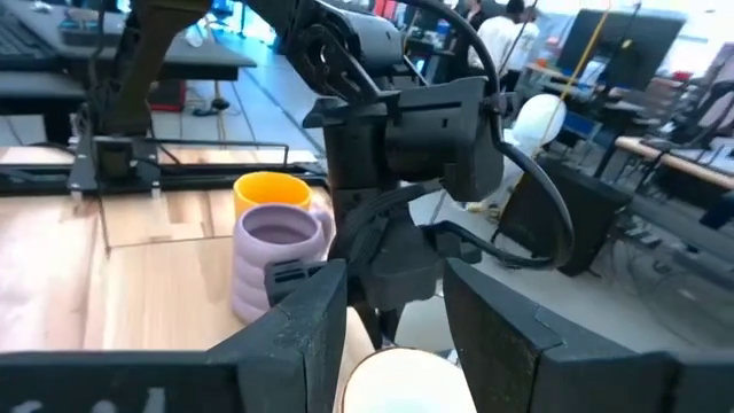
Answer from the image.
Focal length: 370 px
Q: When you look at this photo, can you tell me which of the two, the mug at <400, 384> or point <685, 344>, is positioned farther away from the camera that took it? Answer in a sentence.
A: When the mug at <400, 384> and point <685, 344> are compared by camera distance, the farther is point <685, 344>.
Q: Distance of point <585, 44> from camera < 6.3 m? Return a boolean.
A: true
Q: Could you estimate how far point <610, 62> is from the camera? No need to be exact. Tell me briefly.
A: Point <610, 62> sits 2.4 m from the camera.
